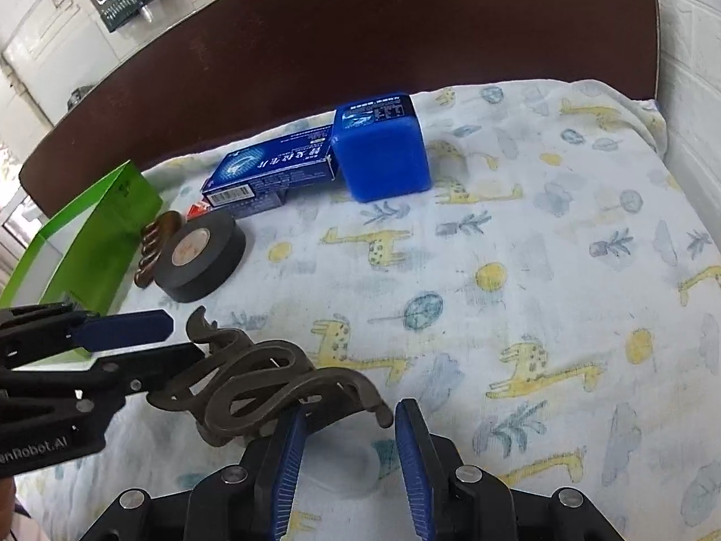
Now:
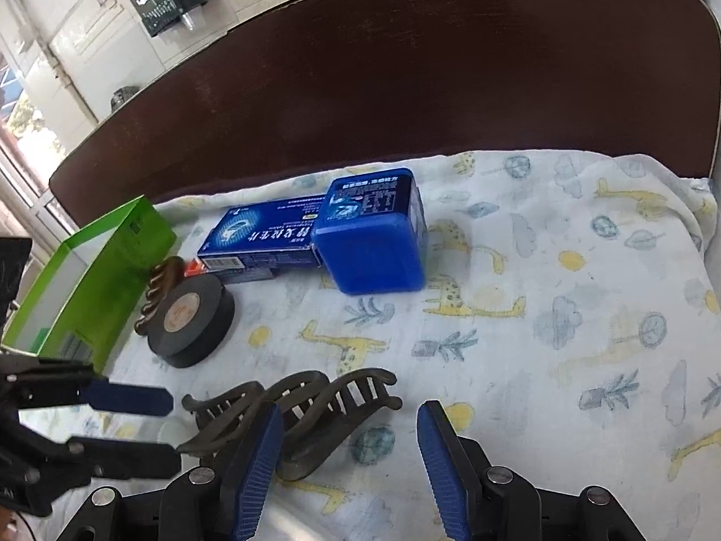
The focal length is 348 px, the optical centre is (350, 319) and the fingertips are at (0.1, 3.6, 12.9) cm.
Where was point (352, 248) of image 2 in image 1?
[370, 151]
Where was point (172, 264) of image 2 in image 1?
[167, 216]
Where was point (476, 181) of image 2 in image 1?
[457, 109]
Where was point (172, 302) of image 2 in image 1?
[177, 242]
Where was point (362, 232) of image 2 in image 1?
[380, 134]
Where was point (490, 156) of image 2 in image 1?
[467, 88]
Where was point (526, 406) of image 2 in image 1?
[547, 260]
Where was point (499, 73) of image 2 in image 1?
[468, 21]
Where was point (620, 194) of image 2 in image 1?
[582, 111]
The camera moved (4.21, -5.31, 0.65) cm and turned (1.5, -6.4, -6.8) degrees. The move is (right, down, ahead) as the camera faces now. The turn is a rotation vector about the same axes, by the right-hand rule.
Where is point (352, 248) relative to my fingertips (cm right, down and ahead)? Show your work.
Same point in image 1: (370, 151)
Lens distortion: too large to triangulate
Depth by eye ≈ 17.8 cm
Right of the camera = (x - centre x) * depth / focal length = (352 - 350) * 17.8 / 348 = 0.1 cm
Down from the camera = (y - centre y) * depth / focal length = (248 - 319) * 17.8 / 348 = -3.6 cm
Offset = (right, down, depth) - fingertips = (0.1, -3.6, 17.8) - (0.1, 3.6, 12.9) = (0.0, -7.2, 4.9) cm
Between the fingers? no
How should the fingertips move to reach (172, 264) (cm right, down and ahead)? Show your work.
Same point in image 1: (167, 216)
Lens distortion: large, but it mostly cancels out here
Without the rotation = (167, 216) rotated by (-1.5, 6.4, 6.8) degrees = (227, 213)
Shift in x = 227 - 172 = 55 px
Pixels from centre = 227 - 350 = -123 px
Depth = (focal length * move right - pixels from centre * move ahead) / shift = (348 * 4.21 - (-123) * 0.65) / 55 = (1465.08 - (-79.95)) / 55 = 1545.03 / 55 = 28.1 cm
Right of the camera ≈ -15.9 cm
Down from the camera ≈ -5.0 cm
Offset = (right, down, depth) - fingertips = (-15.9, -5.0, 28.1) - (0.1, 3.6, 12.9) = (-16.0, -8.6, 15.2) cm
Between the fingers? no
